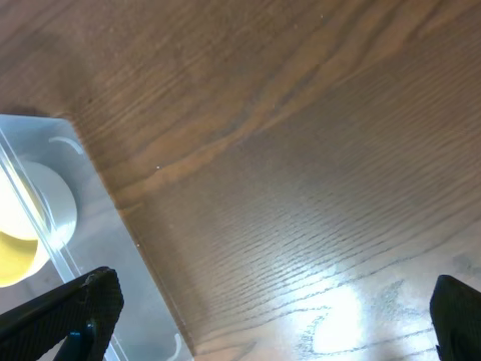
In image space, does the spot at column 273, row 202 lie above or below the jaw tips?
Above
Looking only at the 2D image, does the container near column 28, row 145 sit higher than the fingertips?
Yes
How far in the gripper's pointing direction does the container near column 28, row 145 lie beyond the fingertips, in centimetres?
18.6 cm
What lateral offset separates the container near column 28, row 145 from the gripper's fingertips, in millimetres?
Left by 207 mm
